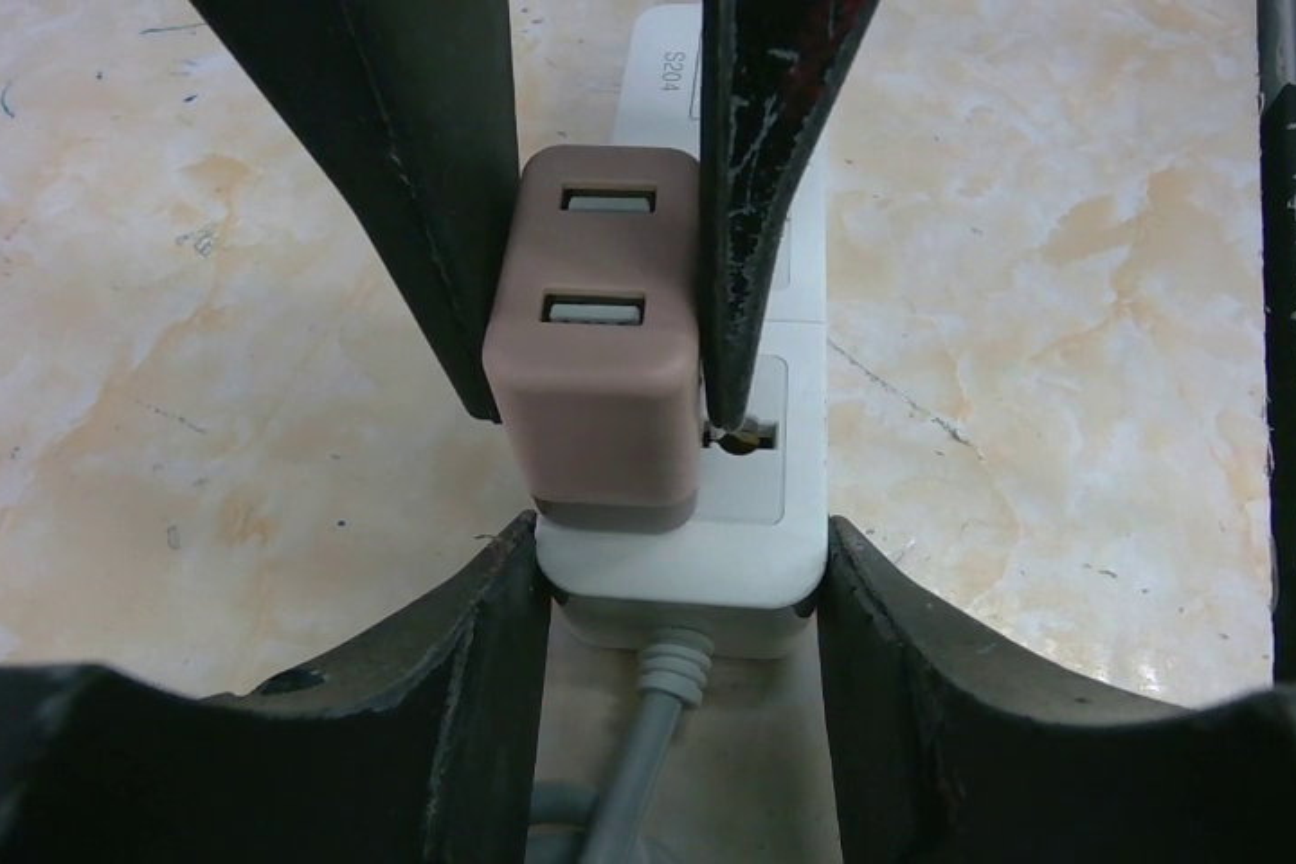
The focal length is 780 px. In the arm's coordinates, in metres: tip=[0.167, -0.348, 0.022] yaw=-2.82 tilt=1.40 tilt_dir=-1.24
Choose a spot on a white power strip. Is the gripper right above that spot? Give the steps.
White power strip: at (717, 576)
Where the gripper would land: (684, 532)
Gap right in the picture: about 0.007 m
Gap up in the picture: about -0.016 m
Picture right, in the arm's axes = (cos(yaw), sin(yaw)) = (cos(-2.82), sin(-2.82)) = (-0.949, -0.316)
Picture up, in the arm's axes = (-sin(yaw), cos(yaw)) = (0.316, -0.949)
Move = gap right * picture right + gap up * picture up = 0.007 * (-0.949, -0.316) + (-0.016) * (0.316, -0.949) = (-0.012, 0.013) m
Goal = tip + move = (0.167, -0.348) + (-0.012, 0.013) = (0.155, -0.335) m
Length of the move = sqrt((-0.012)^2 + 0.013^2) = 0.018 m
Lined up (within 0.02 m)? 0.018 < 0.02, so yes
